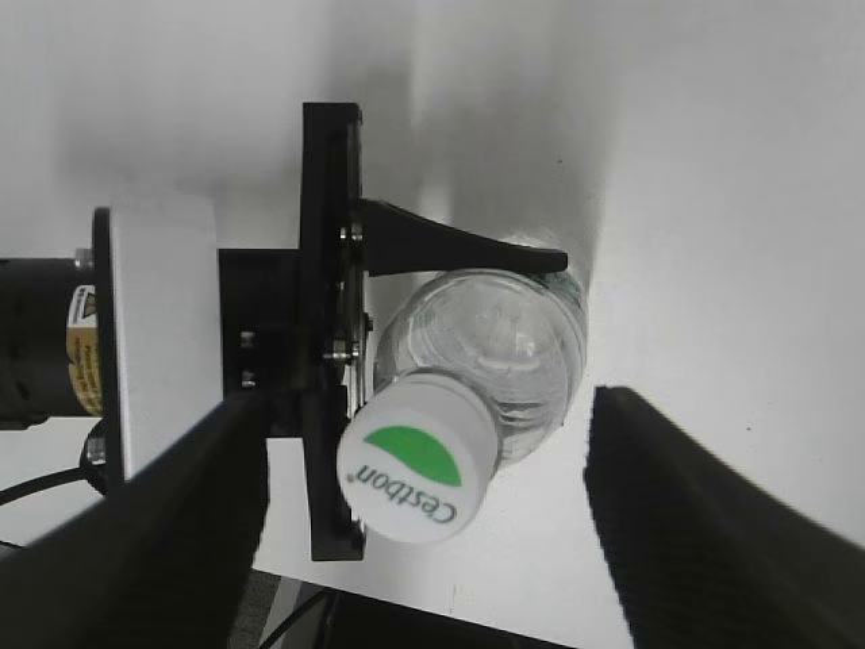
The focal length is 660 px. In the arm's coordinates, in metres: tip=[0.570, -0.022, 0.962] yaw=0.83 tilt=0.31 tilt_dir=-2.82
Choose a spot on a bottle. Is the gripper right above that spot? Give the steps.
Bottle: pixel (481, 357)
Where the gripper would land: (457, 387)
Error right in the image ≈ -0.003 m
Error up in the image ≈ -0.011 m (measured parallel to the ground, though from here the point appears above the landing spot)
Image right, in the arm's axes = (cos(yaw), sin(yaw)) = (cos(0.83), sin(0.83)) = (0.675, 0.738)
Image up, in the arm's axes = (-sin(yaw), cos(yaw)) = (-0.738, 0.675)
Move = error right * image right + error up * image up = -0.003 * (0.675, 0.738) + (-0.011) * (-0.738, 0.675) = (0.006, -0.010) m
Target = tip + move = (0.570, -0.022) + (0.006, -0.010) = (0.576, -0.032) m
Length of the move = sqrt(0.006^2 + (-0.010)^2) = 0.012 m
Lined up (within 0.02 m)? 0.012 < 0.02, so yes
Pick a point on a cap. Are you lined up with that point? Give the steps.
Cap: pixel (419, 452)
Where the gripper would land: (457, 387)
Error right in the image ≈ -0.005 m
Error up in the image ≈ -0.009 m
Image right, in the arm's axes = (cos(yaw), sin(yaw)) = (cos(0.83), sin(0.83)) = (0.675, 0.738)
Image up, in the arm's axes = (-sin(yaw), cos(yaw)) = (-0.738, 0.675)
Move = error right * image right + error up * image up = -0.005 * (0.675, 0.738) + (-0.009) * (-0.738, 0.675) = (0.003, -0.010) m
Target = tip + move = (0.570, -0.022) + (0.003, -0.010) = (0.573, -0.032) m
Length of the move = sqrt(0.003^2 + (-0.010)^2) = 0.010 m
Lined up (within 0.02 m)? 0.010 < 0.02, so yes
